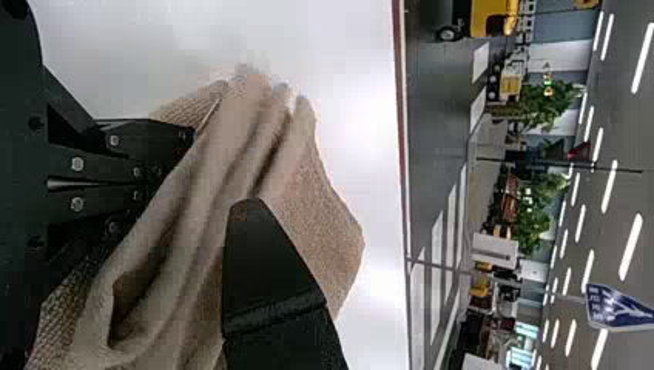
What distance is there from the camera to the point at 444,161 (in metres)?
4.86

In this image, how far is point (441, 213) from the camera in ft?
16.41

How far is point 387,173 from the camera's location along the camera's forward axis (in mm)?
494

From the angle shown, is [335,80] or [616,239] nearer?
[335,80]

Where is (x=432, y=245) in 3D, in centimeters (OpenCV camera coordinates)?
(147.5, 87.2, 466.8)

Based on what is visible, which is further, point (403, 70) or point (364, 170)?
point (403, 70)

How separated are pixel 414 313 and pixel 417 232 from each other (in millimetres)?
1108

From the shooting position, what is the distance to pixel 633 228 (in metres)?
5.57

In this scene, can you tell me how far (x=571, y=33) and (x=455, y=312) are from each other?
1165.0cm

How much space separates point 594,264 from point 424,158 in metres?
6.64

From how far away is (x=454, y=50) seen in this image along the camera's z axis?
4.59m

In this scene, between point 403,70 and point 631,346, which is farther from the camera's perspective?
point 631,346

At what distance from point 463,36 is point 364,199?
3.94 meters

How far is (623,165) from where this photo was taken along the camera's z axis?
21.832ft

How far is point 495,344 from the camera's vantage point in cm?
875.3

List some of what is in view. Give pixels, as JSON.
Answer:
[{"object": "towel", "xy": [316, 224]}]

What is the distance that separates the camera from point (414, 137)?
3.42 meters

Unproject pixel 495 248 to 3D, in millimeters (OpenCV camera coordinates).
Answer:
(3598, 1396, 7089)
